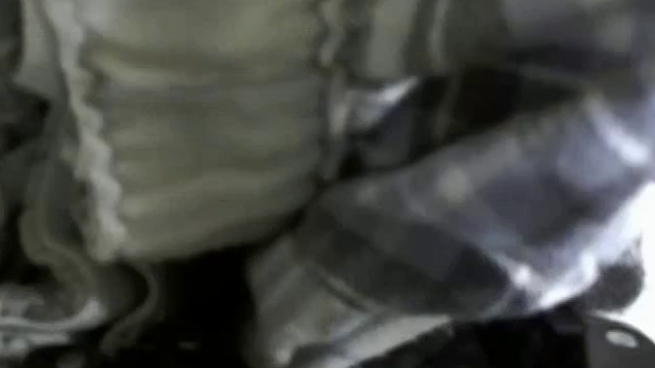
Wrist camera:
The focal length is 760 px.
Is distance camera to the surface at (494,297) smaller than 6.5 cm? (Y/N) N.
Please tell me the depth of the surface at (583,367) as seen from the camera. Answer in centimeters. Approximately 12.5 cm.
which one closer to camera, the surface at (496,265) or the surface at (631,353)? Closer: the surface at (496,265)
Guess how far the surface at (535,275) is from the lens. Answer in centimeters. Somewhere near 10.5 cm.
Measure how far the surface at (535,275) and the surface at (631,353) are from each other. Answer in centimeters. 3.3 cm or so.
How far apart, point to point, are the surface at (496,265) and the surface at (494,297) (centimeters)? Looks like 0.4 cm.
